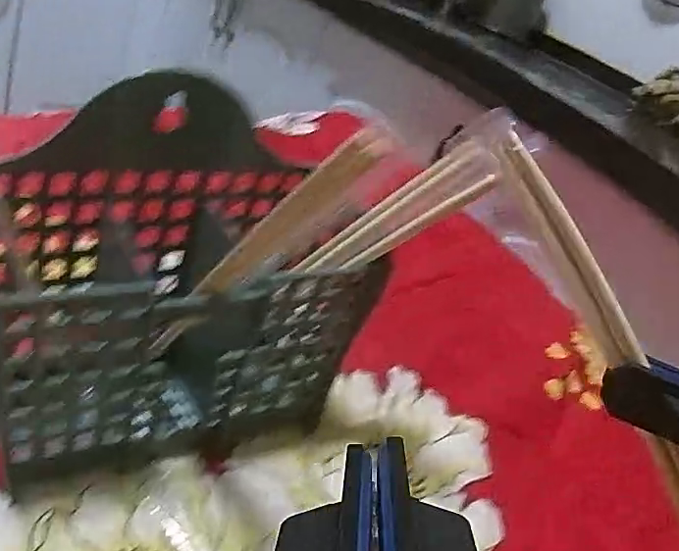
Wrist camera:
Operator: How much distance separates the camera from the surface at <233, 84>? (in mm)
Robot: ~1201 mm.
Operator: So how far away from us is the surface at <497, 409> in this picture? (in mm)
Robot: ~373 mm.
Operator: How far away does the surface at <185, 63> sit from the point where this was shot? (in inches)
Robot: ~55.7 in.
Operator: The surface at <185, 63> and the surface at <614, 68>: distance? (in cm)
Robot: ~99.3 cm.
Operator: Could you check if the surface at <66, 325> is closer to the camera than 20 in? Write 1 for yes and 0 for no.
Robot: 1
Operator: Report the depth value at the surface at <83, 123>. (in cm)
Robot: ~22.7 cm.
